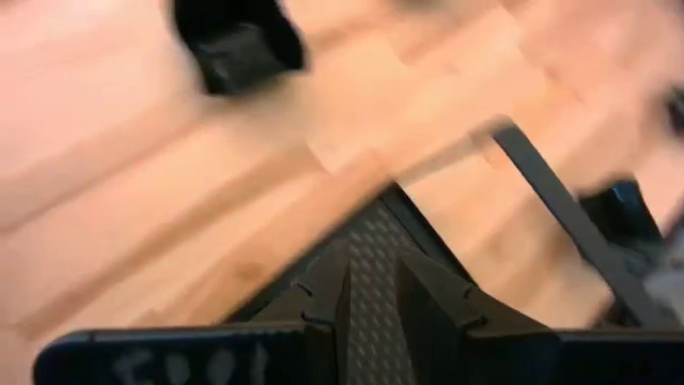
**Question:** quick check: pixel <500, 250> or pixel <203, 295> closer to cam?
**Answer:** pixel <203, 295>

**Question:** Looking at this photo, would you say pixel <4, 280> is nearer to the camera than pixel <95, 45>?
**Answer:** yes

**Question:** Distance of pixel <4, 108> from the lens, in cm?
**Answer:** 24.2

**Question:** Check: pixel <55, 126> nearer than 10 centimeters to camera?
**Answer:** no

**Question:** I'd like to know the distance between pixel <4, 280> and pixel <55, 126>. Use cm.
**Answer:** 10.9

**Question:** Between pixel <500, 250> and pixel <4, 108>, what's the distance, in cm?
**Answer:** 41.5

